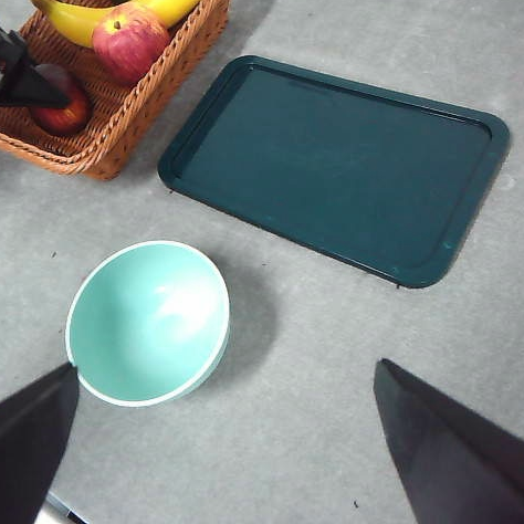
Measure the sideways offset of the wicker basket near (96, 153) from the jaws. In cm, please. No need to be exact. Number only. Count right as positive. -11
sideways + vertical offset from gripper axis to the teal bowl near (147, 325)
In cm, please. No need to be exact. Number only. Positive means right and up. [-6, -13]
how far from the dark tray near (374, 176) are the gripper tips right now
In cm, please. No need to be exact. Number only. 32
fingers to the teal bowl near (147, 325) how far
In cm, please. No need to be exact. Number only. 29
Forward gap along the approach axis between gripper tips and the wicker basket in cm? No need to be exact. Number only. 32
